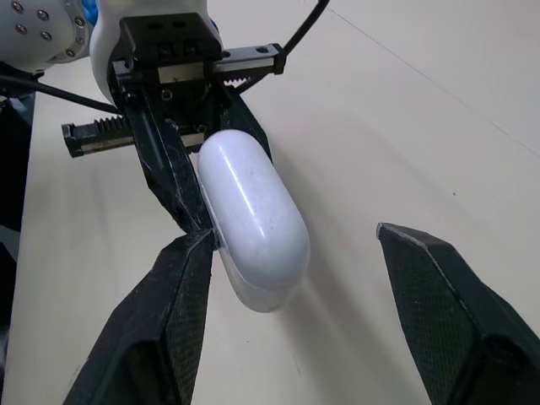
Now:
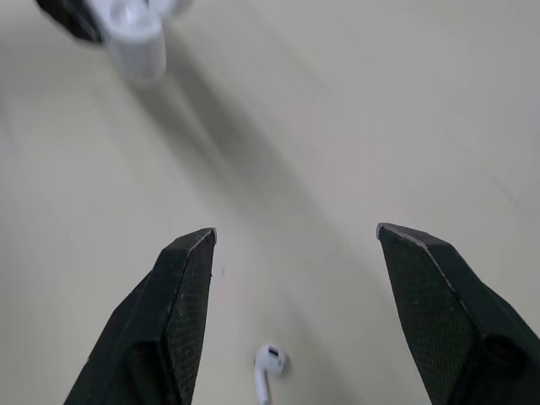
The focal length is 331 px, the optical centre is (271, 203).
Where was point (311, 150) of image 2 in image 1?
hidden
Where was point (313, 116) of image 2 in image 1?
[443, 228]
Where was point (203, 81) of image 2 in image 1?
[308, 189]
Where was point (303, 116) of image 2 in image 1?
[430, 229]
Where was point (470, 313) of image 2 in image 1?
on the gripper
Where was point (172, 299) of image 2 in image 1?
on the gripper
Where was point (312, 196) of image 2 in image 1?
hidden
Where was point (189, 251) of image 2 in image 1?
on the gripper
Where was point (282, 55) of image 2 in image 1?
[392, 158]
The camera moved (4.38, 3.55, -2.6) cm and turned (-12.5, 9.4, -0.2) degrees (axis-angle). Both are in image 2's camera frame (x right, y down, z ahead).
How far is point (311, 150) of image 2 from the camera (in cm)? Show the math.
Same point in image 1: hidden, so can't triangulate
Estimated depth ≈ 24.2 cm
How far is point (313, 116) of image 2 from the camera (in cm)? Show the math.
Same point in image 1: (443, 228)
Lens distortion: small
Without the rotation = (443, 228) rotated by (12.5, -9.4, 0.2) degrees = (380, 156)
Shift in x = 380 - 313 = 67 px
Pixels from centre = 380 - 271 = 109 px
Depth = (focal length · move right - pixels from centre · move ahead) / shift = (331 · 4.38 - 109 · (-2.6)) / 67 = (1449.78 - (-283.4)) / 67 = 1733.18 / 67 = 25.9 cm
